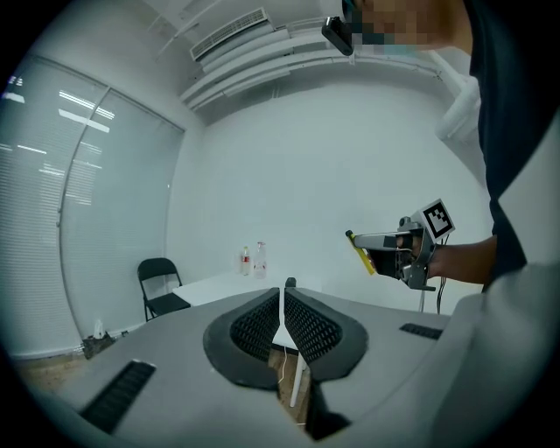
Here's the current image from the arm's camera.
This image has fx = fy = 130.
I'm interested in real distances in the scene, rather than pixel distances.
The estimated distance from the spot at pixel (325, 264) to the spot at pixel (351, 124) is 122.4cm.
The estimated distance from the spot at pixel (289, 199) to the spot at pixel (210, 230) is 91.3cm.
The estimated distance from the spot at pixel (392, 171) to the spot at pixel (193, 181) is 216.8cm.
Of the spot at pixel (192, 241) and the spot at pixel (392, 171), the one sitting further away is the spot at pixel (192, 241).
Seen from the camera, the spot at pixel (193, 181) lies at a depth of 155.0cm.
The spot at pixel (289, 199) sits 106.5cm from the camera.
